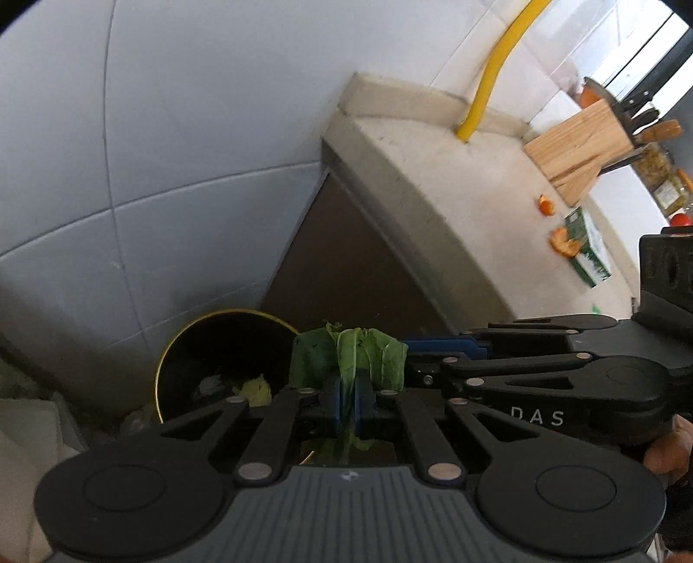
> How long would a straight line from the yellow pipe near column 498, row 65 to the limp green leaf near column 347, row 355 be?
Looks like 0.383 meters.
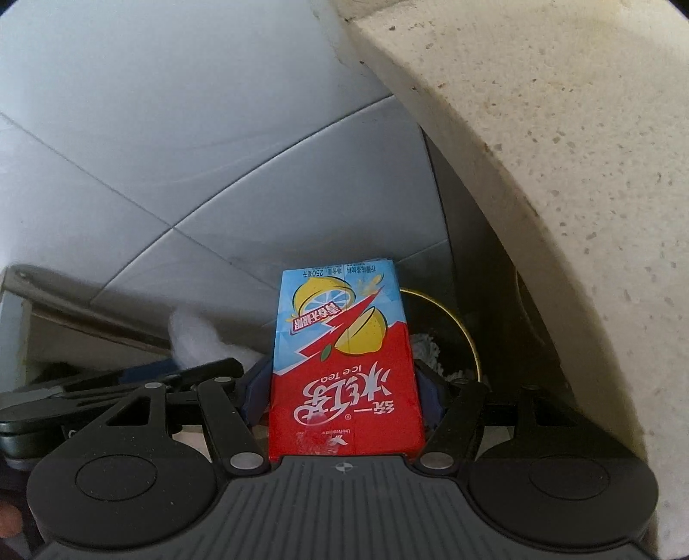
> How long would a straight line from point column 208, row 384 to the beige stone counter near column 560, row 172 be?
Looks like 0.122 meters.
